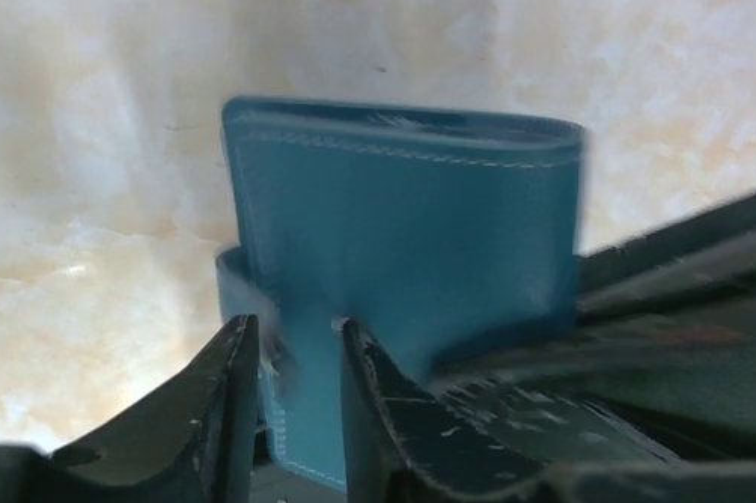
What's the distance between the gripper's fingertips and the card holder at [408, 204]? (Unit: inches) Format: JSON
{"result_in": 1.7}
